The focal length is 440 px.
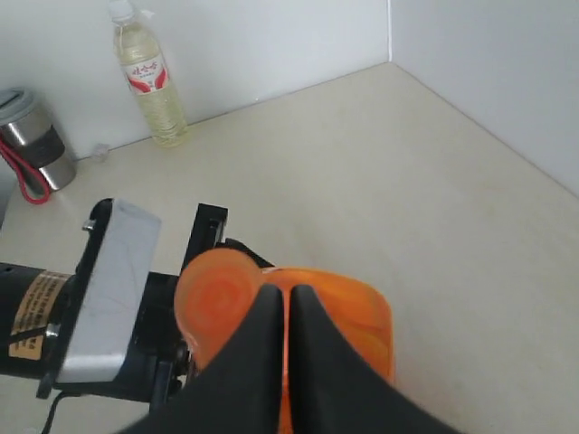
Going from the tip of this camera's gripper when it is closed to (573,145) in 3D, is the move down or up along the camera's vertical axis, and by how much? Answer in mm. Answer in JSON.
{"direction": "up", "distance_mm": 93}

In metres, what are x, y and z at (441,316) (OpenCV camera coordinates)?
(0.148, 0.112, 0.432)

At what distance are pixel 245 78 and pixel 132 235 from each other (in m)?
0.618

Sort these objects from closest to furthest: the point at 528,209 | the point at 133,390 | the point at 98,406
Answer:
the point at 133,390 → the point at 98,406 → the point at 528,209

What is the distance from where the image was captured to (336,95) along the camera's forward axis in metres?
0.828

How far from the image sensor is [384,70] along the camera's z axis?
0.876m

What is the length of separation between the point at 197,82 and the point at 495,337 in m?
0.586

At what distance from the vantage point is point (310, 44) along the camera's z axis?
2.584 ft

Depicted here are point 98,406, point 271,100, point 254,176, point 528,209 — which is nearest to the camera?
point 98,406

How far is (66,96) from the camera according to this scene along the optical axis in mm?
698

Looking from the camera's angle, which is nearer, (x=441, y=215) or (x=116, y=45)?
(x=441, y=215)

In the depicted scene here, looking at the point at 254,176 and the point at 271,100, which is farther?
the point at 271,100

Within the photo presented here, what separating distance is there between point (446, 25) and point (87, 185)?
1.950 feet

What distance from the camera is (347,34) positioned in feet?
2.623

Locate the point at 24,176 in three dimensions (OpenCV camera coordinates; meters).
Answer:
(-0.397, -0.035, 0.678)

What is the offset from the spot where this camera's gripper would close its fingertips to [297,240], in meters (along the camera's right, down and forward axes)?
(0.011, 0.017, 0.419)

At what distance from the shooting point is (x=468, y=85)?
0.654 m

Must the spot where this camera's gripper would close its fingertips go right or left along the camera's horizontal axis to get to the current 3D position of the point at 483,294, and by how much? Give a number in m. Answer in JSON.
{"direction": "right", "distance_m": 0.195}

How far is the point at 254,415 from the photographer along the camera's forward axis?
6.3 cm

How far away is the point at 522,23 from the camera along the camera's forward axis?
517mm

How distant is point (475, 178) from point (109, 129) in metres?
0.579

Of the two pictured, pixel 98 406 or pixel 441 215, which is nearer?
pixel 98 406

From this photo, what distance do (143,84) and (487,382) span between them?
589mm

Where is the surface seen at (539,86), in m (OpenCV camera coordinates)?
(0.291, -0.132, 0.522)

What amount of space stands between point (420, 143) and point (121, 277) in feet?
1.821

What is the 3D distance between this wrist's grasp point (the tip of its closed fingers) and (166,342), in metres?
0.130

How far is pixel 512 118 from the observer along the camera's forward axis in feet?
1.924
